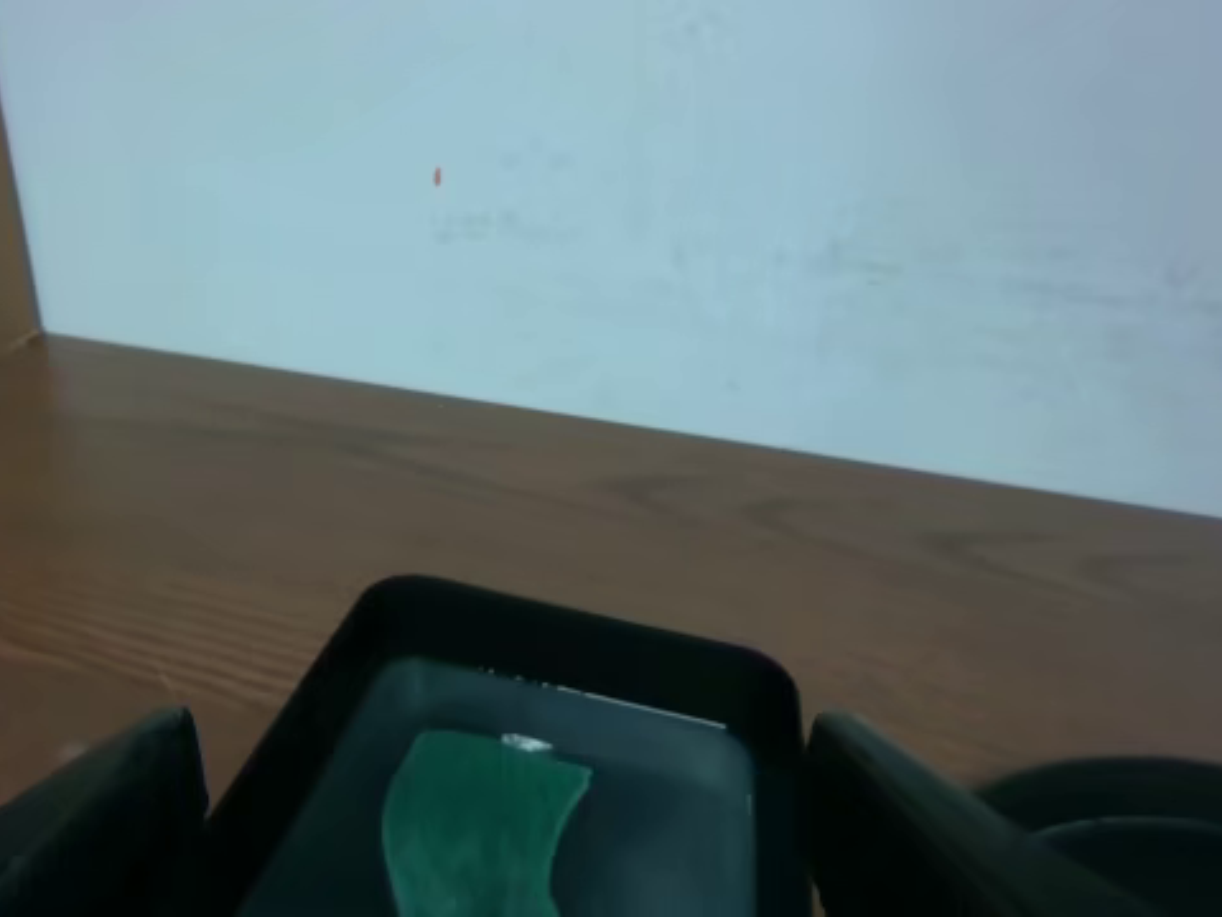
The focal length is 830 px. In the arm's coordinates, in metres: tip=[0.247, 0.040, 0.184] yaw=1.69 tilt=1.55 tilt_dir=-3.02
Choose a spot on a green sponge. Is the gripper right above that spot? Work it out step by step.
Green sponge: at (482, 793)
Spot straight below the gripper: below the picture
Error right in the picture: about 0.007 m
Error up in the picture: about 0.133 m
Picture right, in the arm's axes = (cos(yaw), sin(yaw)) = (cos(1.69), sin(1.69)) = (-0.119, 0.993)
Picture up, in the arm's axes = (-sin(yaw), cos(yaw)) = (-0.993, -0.119)
Move = error right * picture right + error up * picture up = 0.007 * (-0.119, 0.993) + 0.133 * (-0.993, -0.119) = (-0.133, -0.009) m
Goal = tip + move = (0.247, 0.040) + (-0.133, -0.009) = (0.114, 0.031) m
Distance to move = sqrt((-0.133)^2 + (-0.009)^2) = 0.133 m
Lined up (within 0.02 m)? 0.133 >= 0.02, so no
